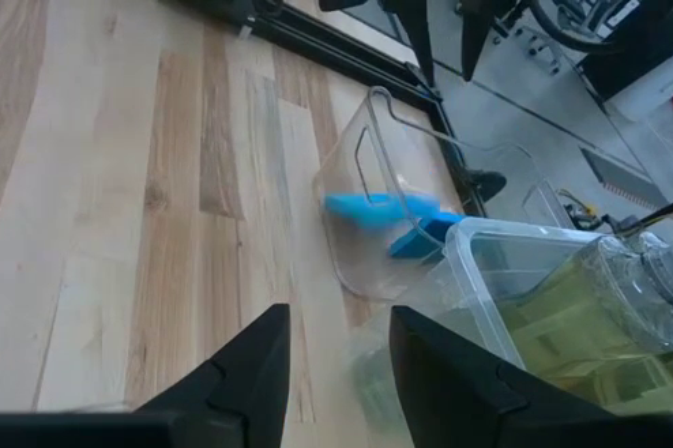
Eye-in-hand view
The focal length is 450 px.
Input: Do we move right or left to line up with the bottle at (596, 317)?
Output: right
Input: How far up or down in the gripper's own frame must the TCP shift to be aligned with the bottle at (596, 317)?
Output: down 0.057 meters
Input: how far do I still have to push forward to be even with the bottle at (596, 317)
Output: 0.103 meters
